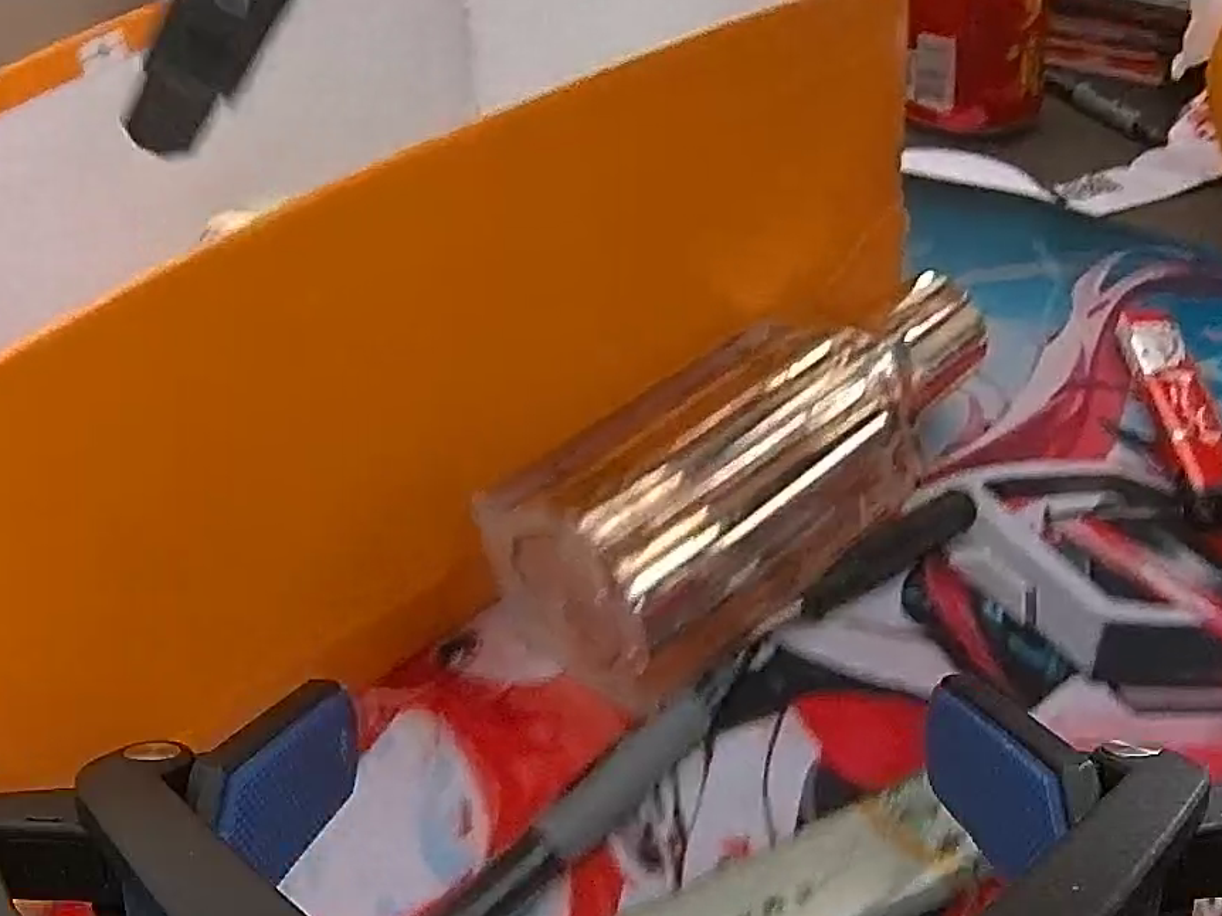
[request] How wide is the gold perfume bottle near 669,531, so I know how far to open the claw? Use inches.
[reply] 1.9 in
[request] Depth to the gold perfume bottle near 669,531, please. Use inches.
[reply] 7.2 in
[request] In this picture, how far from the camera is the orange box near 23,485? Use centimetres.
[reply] 13.6 cm
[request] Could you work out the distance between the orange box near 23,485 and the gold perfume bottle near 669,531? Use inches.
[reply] 4.2 in
